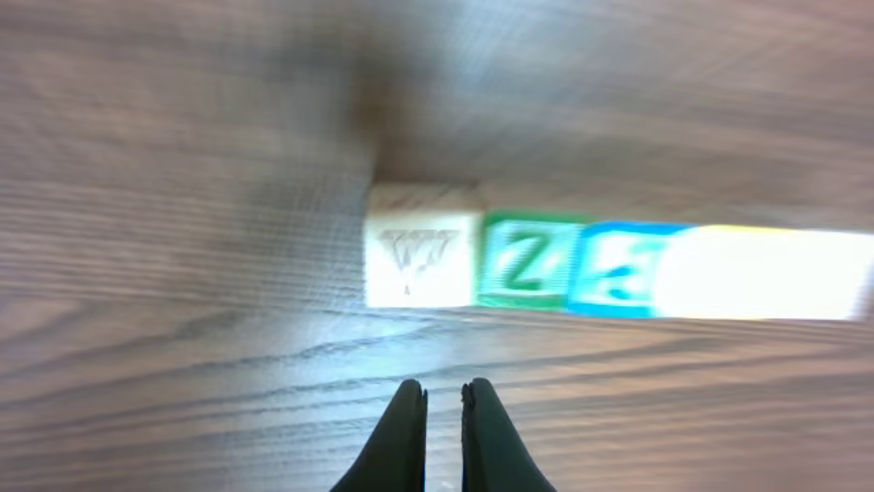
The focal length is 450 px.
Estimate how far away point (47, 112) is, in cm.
12.9
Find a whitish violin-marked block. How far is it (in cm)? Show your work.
Location: (424, 216)
Edge pixels: (365, 245), (475, 245)
Span in the image = 475 - 365 = 110 px
Real span: about 3.0 cm
Depth = focal length * real span / span in the image = 450 * 3.0 / 110 = 12.3 cm
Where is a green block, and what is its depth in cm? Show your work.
Location: (529, 241)
Edge pixels: (529, 308), (535, 214)
Span in the image = sqrt((535 - 529)^2 + (308 - 214)^2) = 94 px
Real span: about 2.8 cm
Depth = focal length * real span / span in the image = 450 * 2.8 / 94 = 13.4 cm
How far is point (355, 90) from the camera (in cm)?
13.4
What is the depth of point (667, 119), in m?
0.144
